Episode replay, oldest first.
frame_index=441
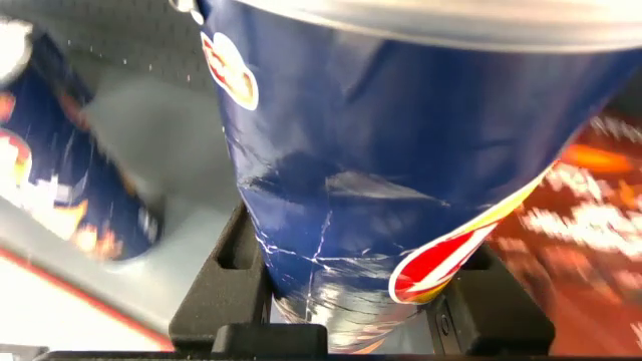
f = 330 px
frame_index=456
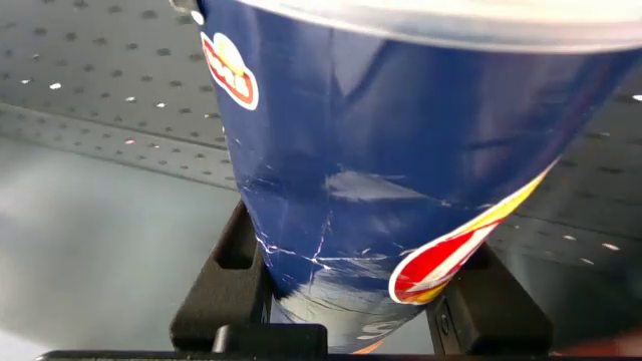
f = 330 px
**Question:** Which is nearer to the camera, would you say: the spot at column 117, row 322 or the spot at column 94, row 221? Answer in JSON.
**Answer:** {"value": "spot at column 117, row 322"}

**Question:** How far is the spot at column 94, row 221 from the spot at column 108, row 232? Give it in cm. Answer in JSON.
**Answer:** {"value_cm": 2.3}

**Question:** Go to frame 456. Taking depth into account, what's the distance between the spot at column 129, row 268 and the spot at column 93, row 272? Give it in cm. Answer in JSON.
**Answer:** {"value_cm": 3.3}

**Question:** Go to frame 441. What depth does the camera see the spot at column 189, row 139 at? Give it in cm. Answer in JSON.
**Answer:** {"value_cm": 44.0}

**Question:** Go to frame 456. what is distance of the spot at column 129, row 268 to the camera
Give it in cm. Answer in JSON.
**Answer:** {"value_cm": 28.5}

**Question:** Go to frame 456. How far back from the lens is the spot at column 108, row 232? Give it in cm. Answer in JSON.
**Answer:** {"value_cm": 30.9}

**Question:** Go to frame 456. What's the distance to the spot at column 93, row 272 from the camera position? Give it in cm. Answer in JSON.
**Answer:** {"value_cm": 28.5}

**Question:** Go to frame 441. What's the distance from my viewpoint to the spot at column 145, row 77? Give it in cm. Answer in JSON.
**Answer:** {"value_cm": 51.8}

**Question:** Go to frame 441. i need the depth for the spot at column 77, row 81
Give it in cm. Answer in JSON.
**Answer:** {"value_cm": 44.6}

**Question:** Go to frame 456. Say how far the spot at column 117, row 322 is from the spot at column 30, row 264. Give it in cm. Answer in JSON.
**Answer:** {"value_cm": 11.4}

